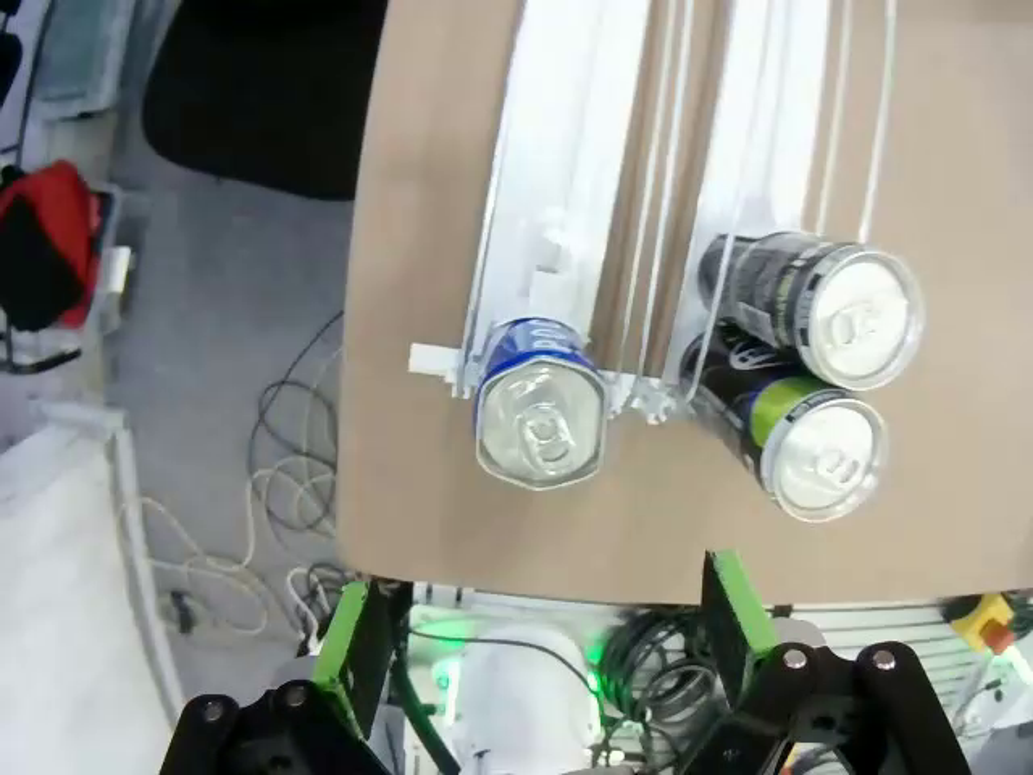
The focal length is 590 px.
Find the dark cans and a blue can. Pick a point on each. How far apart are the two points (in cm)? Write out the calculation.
Dark cans: at (817, 451), depth: about 21.2 cm
Blue can: at (539, 417), depth: about 20.9 cm
Offset in the image plane: about 11.2 cm
Depth offset = 21.2 - 20.9 = 0.3 cm
Total distance = sqrt(offset in the image plane^2 + depth offset^2) = sqrt(11.2^2 + 0.3^2) = 11.2 cm
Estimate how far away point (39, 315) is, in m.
0.99
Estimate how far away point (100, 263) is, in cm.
105.8
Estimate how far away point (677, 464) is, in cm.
37.8
